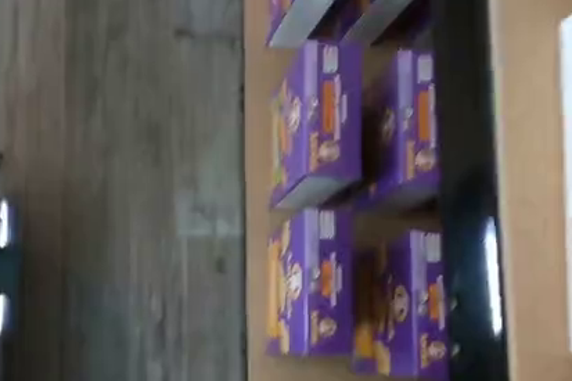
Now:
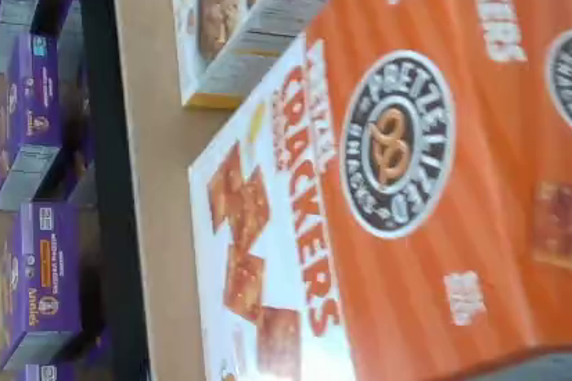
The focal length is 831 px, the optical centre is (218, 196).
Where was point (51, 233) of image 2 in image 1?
[335, 75]
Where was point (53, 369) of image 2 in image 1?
[332, 215]
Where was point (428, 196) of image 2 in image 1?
out of view
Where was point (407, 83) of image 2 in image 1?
out of view
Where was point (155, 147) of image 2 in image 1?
out of view
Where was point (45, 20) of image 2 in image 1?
out of view
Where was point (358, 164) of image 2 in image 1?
out of view
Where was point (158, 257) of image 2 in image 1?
[517, 128]
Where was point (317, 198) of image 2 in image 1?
out of view
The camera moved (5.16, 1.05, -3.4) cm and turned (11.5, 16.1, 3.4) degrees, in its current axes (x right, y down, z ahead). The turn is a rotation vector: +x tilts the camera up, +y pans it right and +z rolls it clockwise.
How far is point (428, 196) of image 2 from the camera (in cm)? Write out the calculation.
Match in image 1: out of view, so can't triangulate
Estimated depth ≈ 23.2 cm
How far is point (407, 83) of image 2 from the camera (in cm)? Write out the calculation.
Match in image 1: out of view, so can't triangulate
Estimated depth ≈ 24.5 cm
